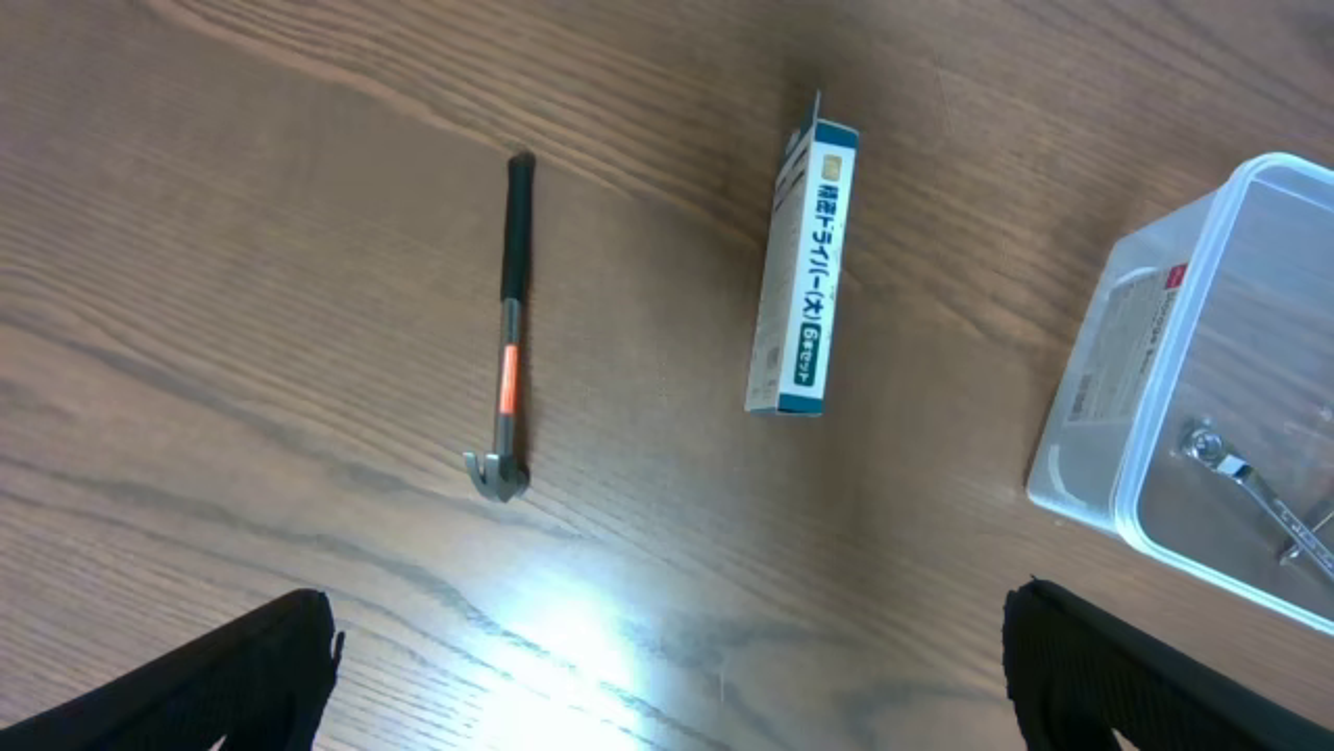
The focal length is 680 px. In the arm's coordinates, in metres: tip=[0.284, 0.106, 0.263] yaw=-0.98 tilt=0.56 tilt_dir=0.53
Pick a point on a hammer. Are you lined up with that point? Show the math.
Hammer: at (497, 478)
Going straight down, the gripper lands at: (647, 489)
Gap right in the image ~ -0.073 m
Gap up in the image ~ 0.007 m
Image right, in the arm's axes = (cos(yaw), sin(yaw)) = (cos(-0.98), sin(-0.98)) = (0.557, -0.830)
Image up, in the arm's axes = (-sin(yaw), cos(yaw)) = (0.830, 0.557)
Move = gap right * image right + gap up * image up = -0.073 * (0.557, -0.830) + 0.007 * (0.830, 0.557) = (-0.035, 0.064) m
Goal = tip + move = (0.284, 0.106) + (-0.035, 0.064) = (0.249, 0.170) m
Length of the move = sqrt((-0.035)**2 + 0.064**2) = 0.073 m
Lined up (within 0.02 m)? 0.073 >= 0.02, so no
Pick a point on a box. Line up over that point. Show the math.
Box: at (813, 186)
Going straight down, the gripper lands at: (647, 489)
Gap right in the image ~ 0.071 m
Gap up in the image ~ 0.140 m
Image right, in the arm's axes = (cos(yaw), sin(yaw)) = (cos(-0.98), sin(-0.98)) = (0.557, -0.830)
Image up, in the arm's axes = (-sin(yaw), cos(yaw)) = (0.830, 0.557)
Move = gap right * image right + gap up * image up = 0.071 * (0.557, -0.830) + 0.140 * (0.830, 0.557) = (0.156, 0.019) m
Goal = tip + move = (0.284, 0.106) + (0.156, 0.019) = (0.440, 0.125) m
Length of the move = sqrt(0.156**2 + 0.019**2) = 0.157 m
Lined up to begin with (within 0.02 m)? 0.157 >= 0.02, so no
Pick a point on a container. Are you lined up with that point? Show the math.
Container: at (1243, 301)
Going straight down, the gripper lands at: (647, 489)
Gap right in the image ~ 0.342 m
Gap up in the image ~ 0.110 m
Image right, in the arm's axes = (cos(yaw), sin(yaw)) = (cos(-0.98), sin(-0.98)) = (0.557, -0.830)
Image up, in the arm's axes = (-sin(yaw), cos(yaw)) = (0.830, 0.557)
Move = gap right * image right + gap up * image up = 0.342 * (0.557, -0.830) + 0.110 * (0.830, 0.557) = (0.282, -0.223) m
Goal = tip + move = (0.284, 0.106) + (0.282, -0.223) = (0.566, -0.117) m
Length of the move = sqrt(0.282**2 + (-0.223)**2) = 0.360 m
Lined up (within 0.02 m)? 0.360 >= 0.02, so no
